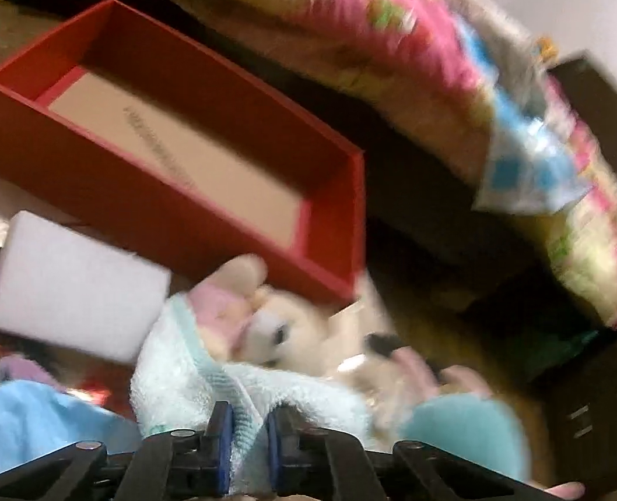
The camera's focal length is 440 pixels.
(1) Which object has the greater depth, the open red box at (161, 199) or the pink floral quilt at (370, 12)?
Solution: The pink floral quilt.
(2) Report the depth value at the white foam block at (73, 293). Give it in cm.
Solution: 19 centimeters.
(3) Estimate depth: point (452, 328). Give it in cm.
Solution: 113 centimeters.
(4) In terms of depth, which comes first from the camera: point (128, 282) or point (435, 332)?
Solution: Point (128, 282).
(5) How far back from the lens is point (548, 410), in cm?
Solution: 118 centimeters.
